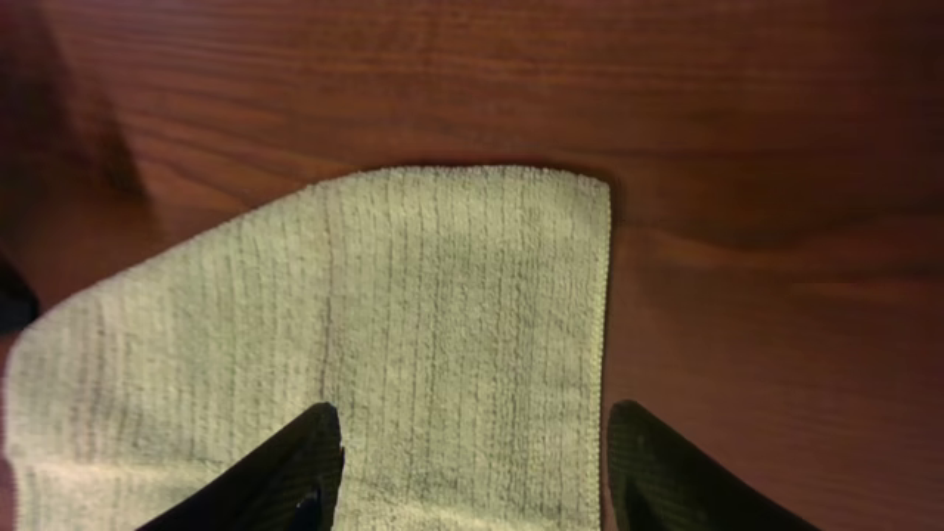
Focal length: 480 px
| the cloth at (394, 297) L/R of the fingertips | left |
| gripper advance to level with the cloth (centimetres) | 12 |
